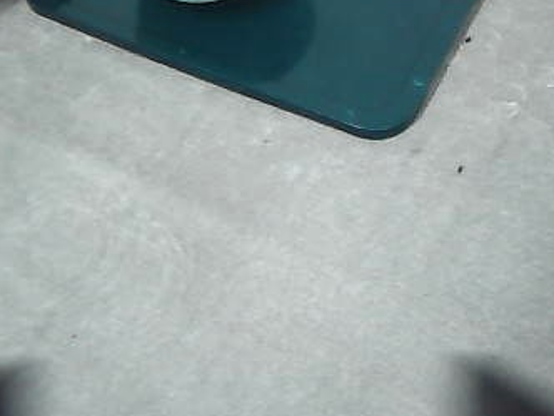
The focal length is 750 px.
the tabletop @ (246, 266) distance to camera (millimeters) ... 380
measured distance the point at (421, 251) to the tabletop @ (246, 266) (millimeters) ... 87
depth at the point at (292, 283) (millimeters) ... 374
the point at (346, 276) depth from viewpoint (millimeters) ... 374
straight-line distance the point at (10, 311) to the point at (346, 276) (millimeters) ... 170
